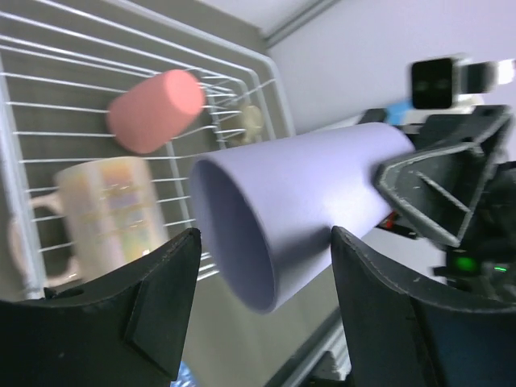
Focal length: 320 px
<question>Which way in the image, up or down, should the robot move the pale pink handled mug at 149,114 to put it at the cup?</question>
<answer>Down.</answer>
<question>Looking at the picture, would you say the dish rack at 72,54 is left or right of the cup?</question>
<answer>Left.</answer>
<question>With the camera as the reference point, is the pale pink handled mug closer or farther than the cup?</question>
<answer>Farther.</answer>
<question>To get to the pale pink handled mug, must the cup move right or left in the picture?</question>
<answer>Left.</answer>
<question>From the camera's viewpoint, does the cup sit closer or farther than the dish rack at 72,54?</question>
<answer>Closer.</answer>
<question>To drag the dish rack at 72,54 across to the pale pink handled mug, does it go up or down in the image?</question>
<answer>Down.</answer>
